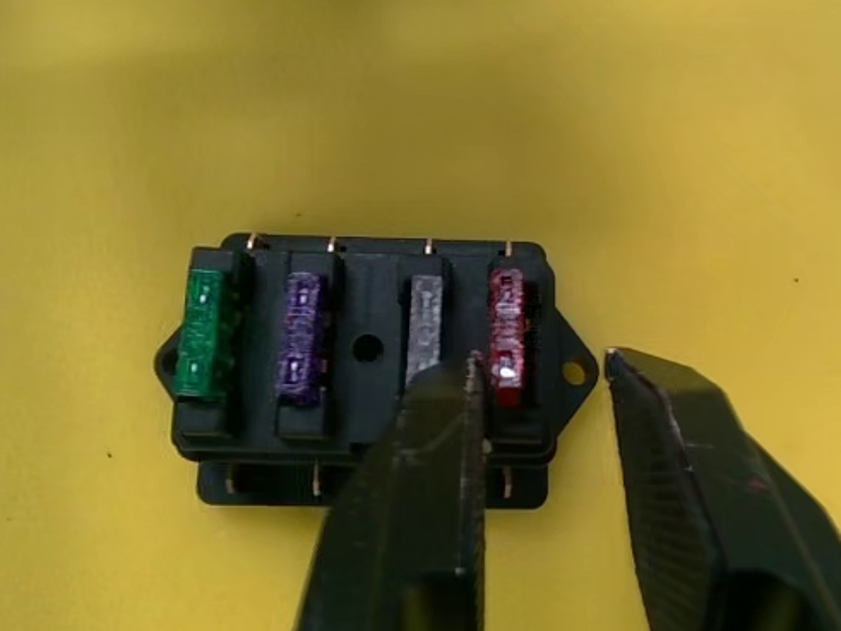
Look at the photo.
Q: Moving from the red fuse at pixel (507, 282) to the purple fuse at pixel (305, 295), does the horizontal pixel coordinate increase?
A: No
Q: If the photo were cut vertically halfway between the green fuse at pixel (209, 319) and the red fuse at pixel (507, 282), would the green fuse at pixel (209, 319) be on the left or right piece?
A: Left
Q: Rotate the picture so its left edge becomes the top. Is the grey fuse at pixel (427, 287) now above or below the green fuse at pixel (209, 319)?
A: Below
